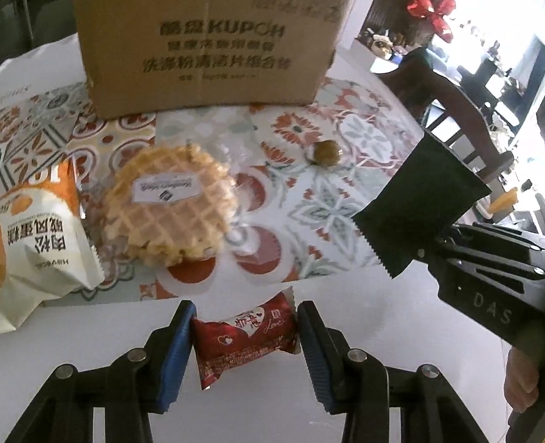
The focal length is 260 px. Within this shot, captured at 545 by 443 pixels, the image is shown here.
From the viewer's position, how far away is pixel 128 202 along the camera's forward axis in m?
0.134

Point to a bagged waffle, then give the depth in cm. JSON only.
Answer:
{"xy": [170, 205], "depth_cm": 14.0}

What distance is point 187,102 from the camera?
0.218 metres

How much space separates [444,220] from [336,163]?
11.9cm

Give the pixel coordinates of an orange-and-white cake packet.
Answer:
(24, 238)

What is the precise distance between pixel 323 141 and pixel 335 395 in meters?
0.206

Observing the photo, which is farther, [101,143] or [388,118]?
[388,118]

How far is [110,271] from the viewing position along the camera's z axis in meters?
0.135

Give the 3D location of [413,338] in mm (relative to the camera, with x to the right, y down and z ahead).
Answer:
(113, 87, 163)

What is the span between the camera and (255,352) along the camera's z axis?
0.101 meters

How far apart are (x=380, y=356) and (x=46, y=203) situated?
0.233 metres

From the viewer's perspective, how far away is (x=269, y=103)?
255 mm

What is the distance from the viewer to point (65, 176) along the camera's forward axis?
12.7 cm

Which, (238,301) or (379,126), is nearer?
(238,301)

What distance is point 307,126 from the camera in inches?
10.00

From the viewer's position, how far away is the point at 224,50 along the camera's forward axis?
18.1 cm

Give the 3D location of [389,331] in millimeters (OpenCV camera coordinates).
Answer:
(87, 78, 162)

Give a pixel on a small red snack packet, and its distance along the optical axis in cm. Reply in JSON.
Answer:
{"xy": [245, 334], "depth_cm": 10.0}

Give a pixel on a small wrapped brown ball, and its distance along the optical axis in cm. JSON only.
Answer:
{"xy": [327, 153], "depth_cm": 22.1}

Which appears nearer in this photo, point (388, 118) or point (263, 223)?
point (263, 223)

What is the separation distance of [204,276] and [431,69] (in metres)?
0.663

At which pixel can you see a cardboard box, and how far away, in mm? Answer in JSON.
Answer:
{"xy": [208, 42], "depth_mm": 169}
